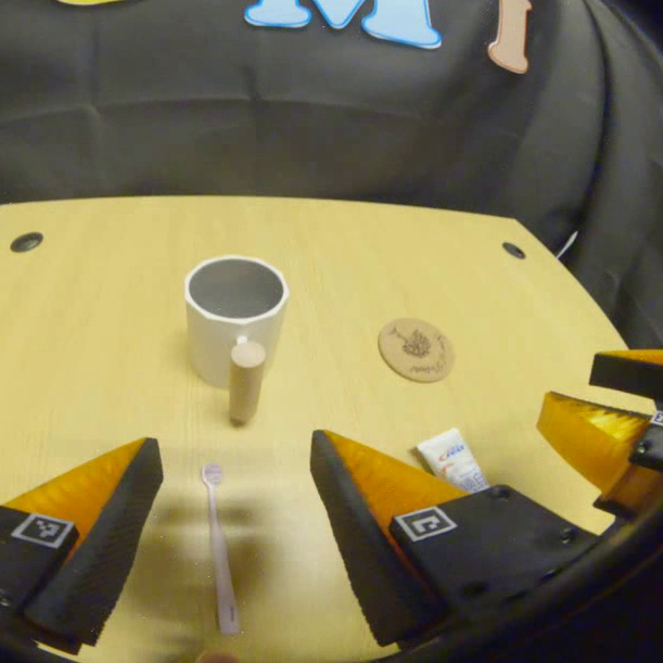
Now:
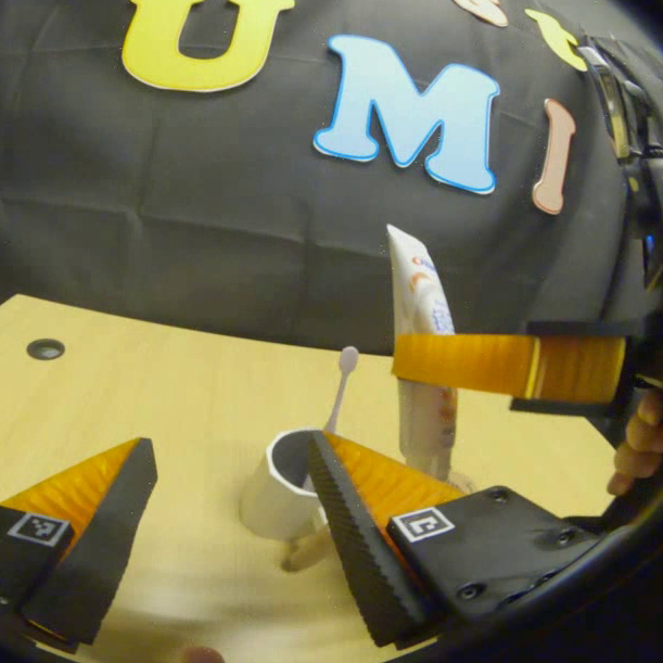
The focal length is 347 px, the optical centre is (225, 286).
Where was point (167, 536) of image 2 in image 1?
[129, 364]
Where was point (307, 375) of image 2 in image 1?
[268, 223]
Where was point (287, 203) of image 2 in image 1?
[226, 72]
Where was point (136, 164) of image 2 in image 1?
[81, 67]
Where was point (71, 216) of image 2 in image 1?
[35, 125]
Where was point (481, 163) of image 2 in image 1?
[422, 22]
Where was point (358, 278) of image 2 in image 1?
[310, 124]
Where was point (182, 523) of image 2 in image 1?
[142, 352]
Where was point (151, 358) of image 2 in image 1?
[123, 226]
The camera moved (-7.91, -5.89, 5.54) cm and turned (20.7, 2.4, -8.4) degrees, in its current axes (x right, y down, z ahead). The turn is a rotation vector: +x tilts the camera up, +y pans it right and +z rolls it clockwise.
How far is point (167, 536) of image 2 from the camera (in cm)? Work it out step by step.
Match in image 1: (129, 364)
Lens distortion: too large to triangulate
Estimated depth ≈ 21.9 cm
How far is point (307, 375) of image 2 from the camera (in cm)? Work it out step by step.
Match in image 1: (268, 223)
Lens distortion: too large to triangulate
Estimated depth ≈ 51.9 cm
